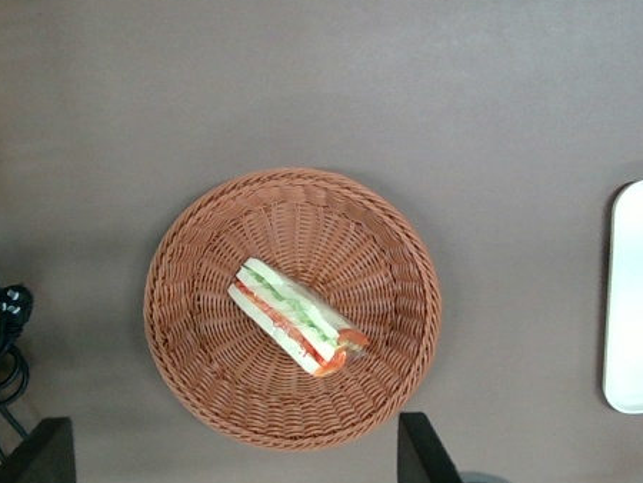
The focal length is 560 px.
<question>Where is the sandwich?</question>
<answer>In the wicker basket</answer>
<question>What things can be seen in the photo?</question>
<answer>A sandwich, a round wicker basket, a black cable, part of a white object with rounded corners, and dark gripper fingers on a grey surface.</answer>
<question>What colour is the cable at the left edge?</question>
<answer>Black</answer>
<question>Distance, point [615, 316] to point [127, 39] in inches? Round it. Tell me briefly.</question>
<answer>Around 23 inches, point to point.</answer>
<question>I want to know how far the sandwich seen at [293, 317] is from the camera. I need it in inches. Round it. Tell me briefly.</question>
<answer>It's 20 inches away.</answer>
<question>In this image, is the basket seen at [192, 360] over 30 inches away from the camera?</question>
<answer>nope</answer>
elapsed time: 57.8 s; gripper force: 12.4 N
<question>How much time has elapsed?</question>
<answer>57.8 s</answer>
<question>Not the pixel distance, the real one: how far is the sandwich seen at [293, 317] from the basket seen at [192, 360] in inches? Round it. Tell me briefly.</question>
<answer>Close to 6 inches.</answer>
